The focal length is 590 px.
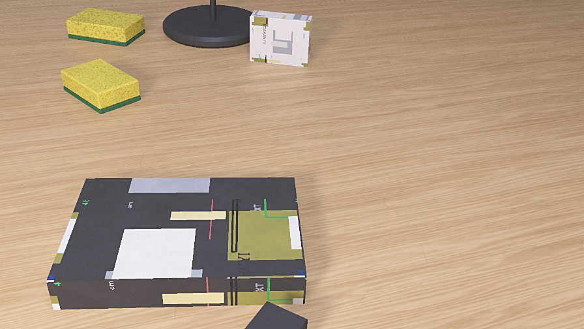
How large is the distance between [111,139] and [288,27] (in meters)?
0.306

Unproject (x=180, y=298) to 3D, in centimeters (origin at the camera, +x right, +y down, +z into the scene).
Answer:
(-8.8, 10.6, 46.2)

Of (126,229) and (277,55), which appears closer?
(126,229)

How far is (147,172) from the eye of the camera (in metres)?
0.622

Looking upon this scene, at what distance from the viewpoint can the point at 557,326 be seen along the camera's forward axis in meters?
0.466

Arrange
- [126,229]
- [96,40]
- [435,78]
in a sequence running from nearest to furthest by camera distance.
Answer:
[126,229], [435,78], [96,40]

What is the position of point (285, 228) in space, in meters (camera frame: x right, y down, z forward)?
(-0.006, 0.055, 0.506)

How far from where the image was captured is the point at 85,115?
2.350 ft

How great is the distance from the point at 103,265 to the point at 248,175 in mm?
204

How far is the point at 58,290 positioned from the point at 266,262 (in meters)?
0.160

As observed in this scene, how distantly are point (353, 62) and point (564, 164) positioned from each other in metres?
0.345

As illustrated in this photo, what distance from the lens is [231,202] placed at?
20.96 inches

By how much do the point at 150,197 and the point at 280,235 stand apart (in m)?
0.128

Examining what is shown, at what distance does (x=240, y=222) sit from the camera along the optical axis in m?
0.509

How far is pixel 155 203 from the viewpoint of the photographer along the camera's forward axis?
527 mm

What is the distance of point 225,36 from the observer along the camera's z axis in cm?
90.4

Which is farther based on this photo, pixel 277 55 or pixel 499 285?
pixel 277 55

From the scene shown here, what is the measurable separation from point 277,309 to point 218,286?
2.30 inches

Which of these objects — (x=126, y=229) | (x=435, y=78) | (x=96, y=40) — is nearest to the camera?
(x=126, y=229)

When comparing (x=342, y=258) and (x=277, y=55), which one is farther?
(x=277, y=55)

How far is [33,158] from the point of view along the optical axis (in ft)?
2.082

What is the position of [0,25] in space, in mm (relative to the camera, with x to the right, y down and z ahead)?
(-473, -226, 953)

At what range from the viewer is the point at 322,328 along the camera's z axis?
454 mm
